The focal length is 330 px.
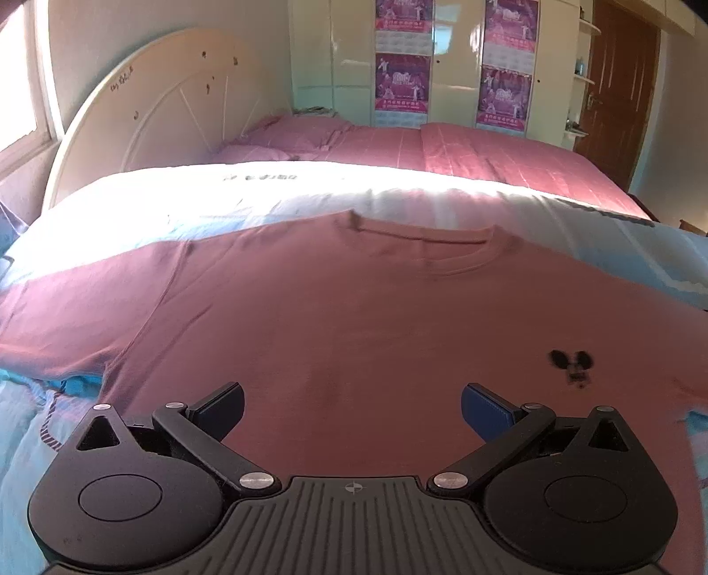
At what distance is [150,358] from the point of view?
0.244 m

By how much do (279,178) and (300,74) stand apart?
211.8 cm

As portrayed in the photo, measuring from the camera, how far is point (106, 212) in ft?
1.541

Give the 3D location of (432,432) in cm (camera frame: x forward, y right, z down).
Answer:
(20.4, 5.0, 8.4)

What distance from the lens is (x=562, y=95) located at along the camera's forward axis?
1789mm

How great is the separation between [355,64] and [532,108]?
1363 millimetres

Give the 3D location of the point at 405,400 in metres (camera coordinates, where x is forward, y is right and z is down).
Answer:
(0.222, 0.035, 0.065)

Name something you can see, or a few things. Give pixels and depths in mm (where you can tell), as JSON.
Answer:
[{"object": "brown door", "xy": [620, 89]}, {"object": "white headboard", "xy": [168, 111], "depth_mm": 902}, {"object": "pink T-shirt", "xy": [336, 310], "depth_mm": 283}]

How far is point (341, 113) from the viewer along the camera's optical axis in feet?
7.130

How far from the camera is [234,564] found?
40 mm

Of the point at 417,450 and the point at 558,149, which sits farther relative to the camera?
the point at 558,149

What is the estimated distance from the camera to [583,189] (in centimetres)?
109.4

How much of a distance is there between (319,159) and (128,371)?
1.229 metres

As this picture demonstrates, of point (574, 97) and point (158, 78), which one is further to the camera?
point (574, 97)

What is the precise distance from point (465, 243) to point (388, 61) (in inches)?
88.31

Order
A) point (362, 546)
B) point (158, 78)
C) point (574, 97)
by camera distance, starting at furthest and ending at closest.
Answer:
point (574, 97) > point (158, 78) > point (362, 546)

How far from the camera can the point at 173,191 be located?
506mm

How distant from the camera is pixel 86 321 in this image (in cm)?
27.2
